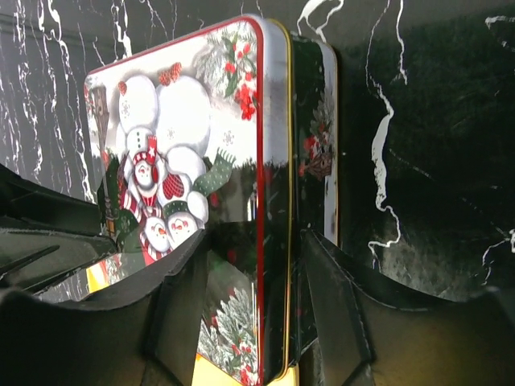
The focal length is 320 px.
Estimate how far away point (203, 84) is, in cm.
14.4
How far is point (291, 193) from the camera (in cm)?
14.1
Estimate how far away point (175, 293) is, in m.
0.089
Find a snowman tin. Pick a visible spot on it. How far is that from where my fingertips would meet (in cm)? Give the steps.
Where the fingertips would meet: pixel (256, 237), depth ≈ 14.9 cm
Snowman tin: pixel (213, 122), depth ≈ 14.3 cm
Forward = object depth - fingertip depth = 14.3 - 14.9 = -0.6 cm
Right of the fingertips ≈ -2.0 cm
Down from the fingertips ≈ -5.3 cm
Total distance = √(forward² + right² + down²) = √((-0.6)² + (-2.0)² + (-5.3)²) = 5.7 cm
